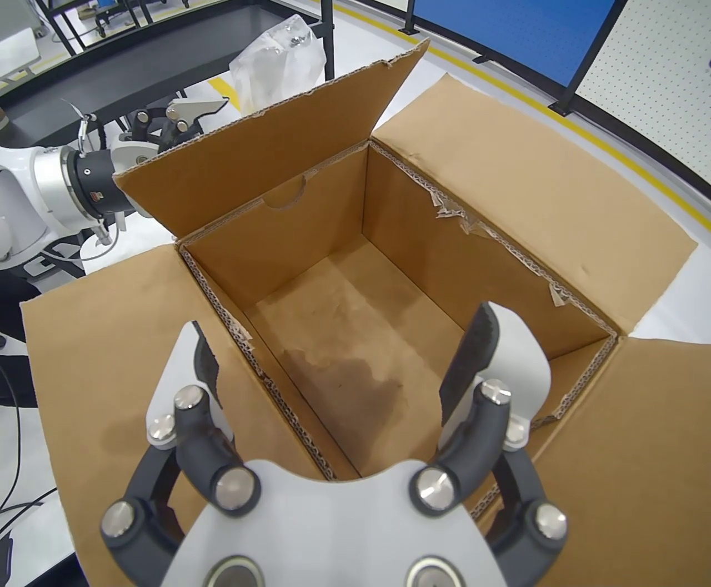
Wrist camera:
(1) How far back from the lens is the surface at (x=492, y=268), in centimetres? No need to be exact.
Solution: 25cm
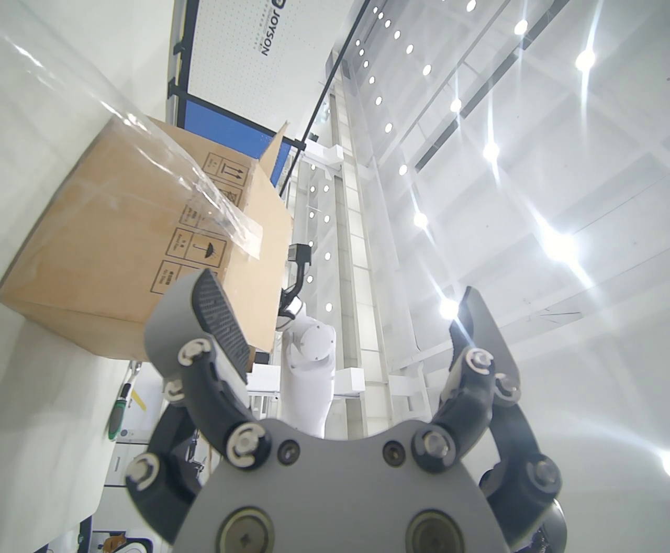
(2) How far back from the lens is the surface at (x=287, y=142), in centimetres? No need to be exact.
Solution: 227cm
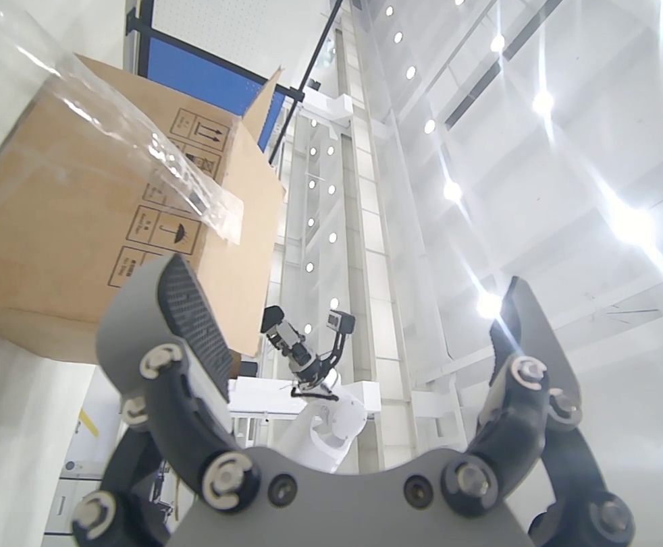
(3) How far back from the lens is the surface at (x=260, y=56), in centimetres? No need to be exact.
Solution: 208cm
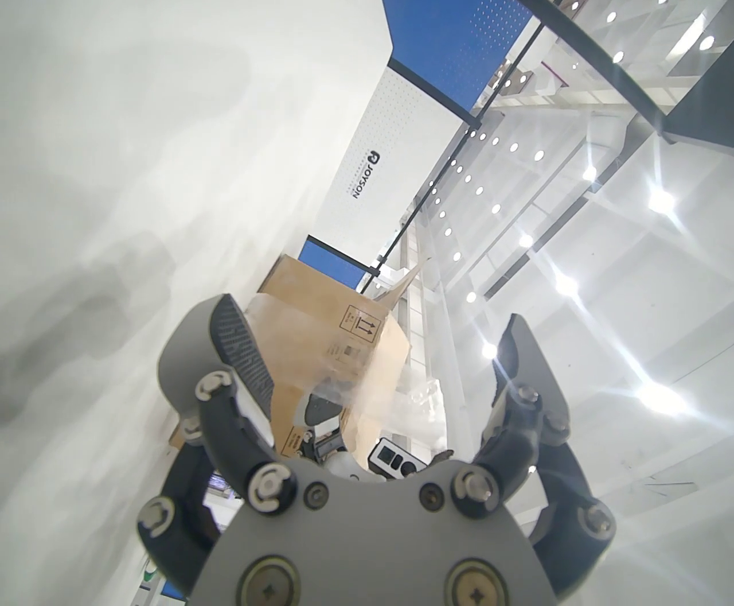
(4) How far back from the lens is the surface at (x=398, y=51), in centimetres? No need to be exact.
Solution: 169cm
